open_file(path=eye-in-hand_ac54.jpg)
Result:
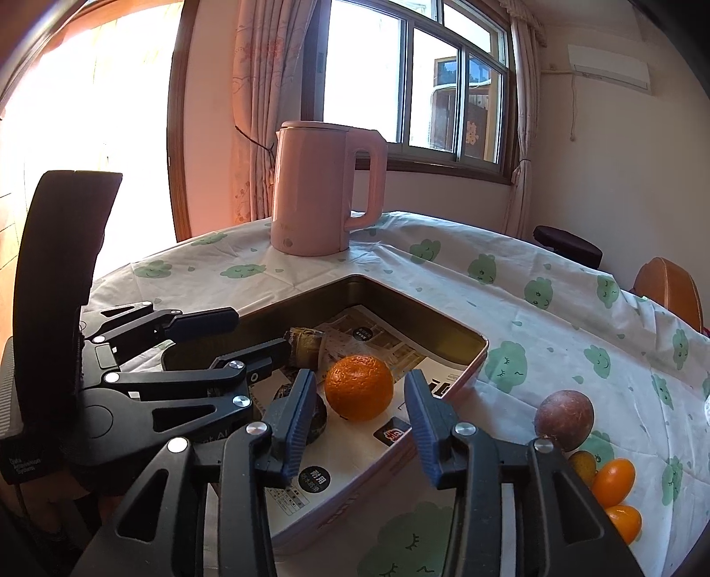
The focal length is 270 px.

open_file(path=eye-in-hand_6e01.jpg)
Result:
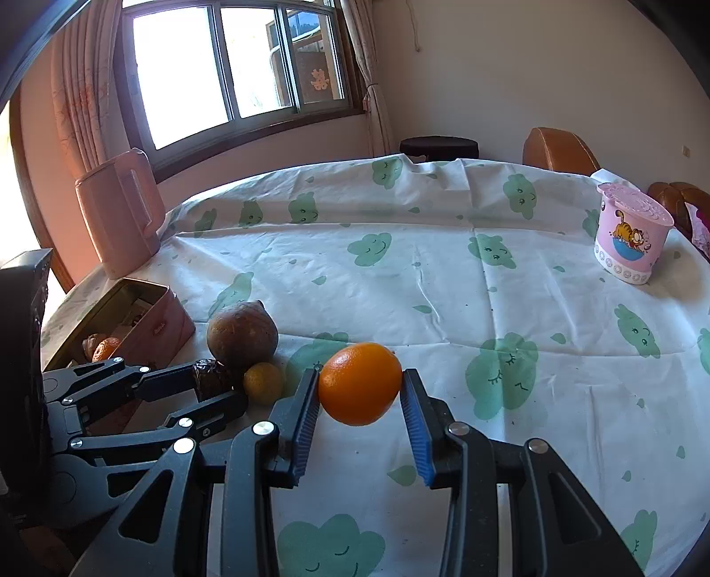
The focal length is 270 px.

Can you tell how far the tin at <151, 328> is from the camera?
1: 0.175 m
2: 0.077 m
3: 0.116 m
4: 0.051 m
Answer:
1
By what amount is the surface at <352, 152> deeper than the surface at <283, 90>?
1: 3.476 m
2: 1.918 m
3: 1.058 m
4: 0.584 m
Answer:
4
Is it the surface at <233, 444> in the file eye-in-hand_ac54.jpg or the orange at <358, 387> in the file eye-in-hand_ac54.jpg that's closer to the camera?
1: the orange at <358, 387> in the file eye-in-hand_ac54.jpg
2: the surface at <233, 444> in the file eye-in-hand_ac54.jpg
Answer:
2
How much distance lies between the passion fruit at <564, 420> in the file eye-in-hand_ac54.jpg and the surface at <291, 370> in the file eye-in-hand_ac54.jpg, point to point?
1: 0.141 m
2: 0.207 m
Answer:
2
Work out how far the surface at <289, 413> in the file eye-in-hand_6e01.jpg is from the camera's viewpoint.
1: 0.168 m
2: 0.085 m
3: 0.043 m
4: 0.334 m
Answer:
2
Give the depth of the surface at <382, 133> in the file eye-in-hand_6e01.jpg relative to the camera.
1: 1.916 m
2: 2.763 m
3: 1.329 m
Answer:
1
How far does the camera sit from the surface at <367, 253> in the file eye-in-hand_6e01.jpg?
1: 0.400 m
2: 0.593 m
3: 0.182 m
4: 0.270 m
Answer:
4
